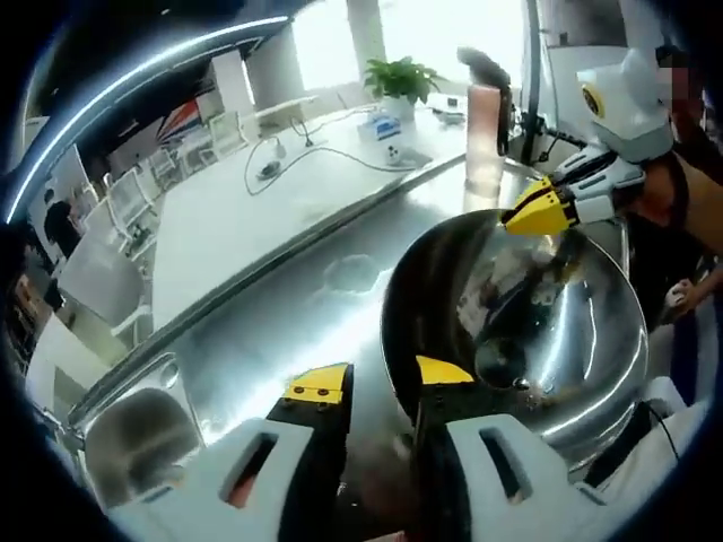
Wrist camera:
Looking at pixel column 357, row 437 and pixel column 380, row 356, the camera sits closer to pixel column 357, row 437.
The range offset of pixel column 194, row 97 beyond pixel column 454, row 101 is 6.3 feet.
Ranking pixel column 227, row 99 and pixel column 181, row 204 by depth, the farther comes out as pixel column 227, row 99.
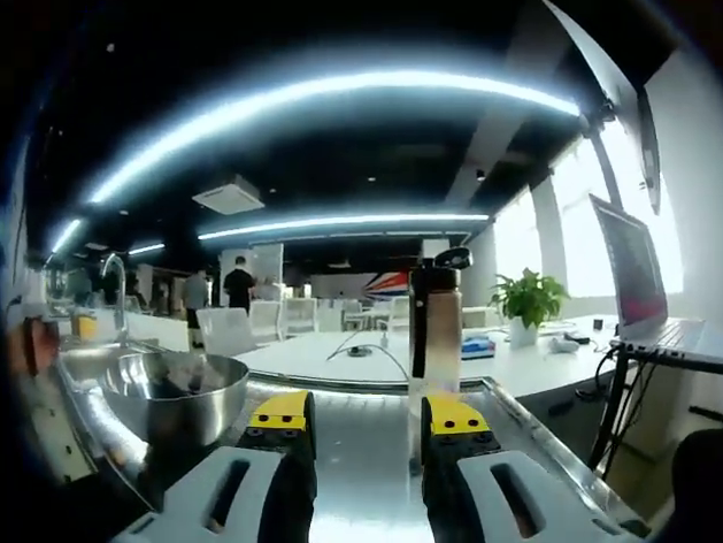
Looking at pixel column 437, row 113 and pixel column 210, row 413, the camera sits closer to pixel column 210, row 413.
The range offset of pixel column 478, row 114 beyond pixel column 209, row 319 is 2.6 feet.
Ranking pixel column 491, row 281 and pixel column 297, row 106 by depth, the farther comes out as pixel column 491, row 281.
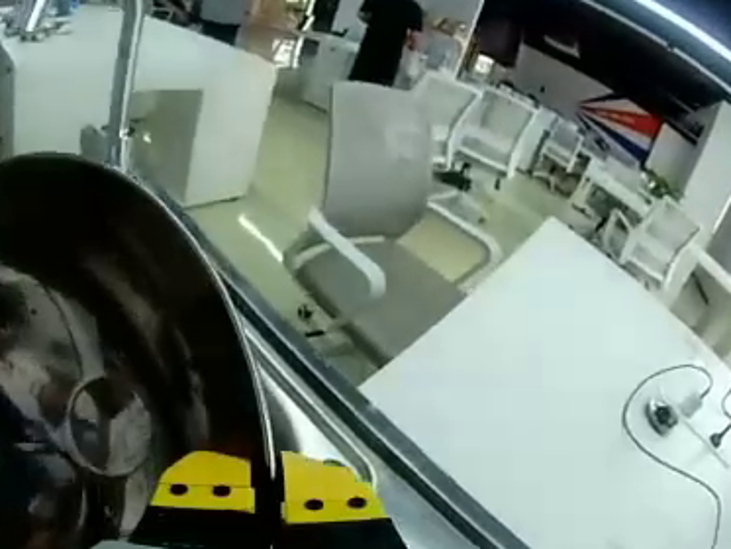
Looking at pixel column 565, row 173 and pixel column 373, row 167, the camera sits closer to pixel column 373, row 167.
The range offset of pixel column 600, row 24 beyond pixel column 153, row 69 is 8.3 feet.
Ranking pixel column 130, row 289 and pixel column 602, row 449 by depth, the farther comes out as pixel column 602, row 449.
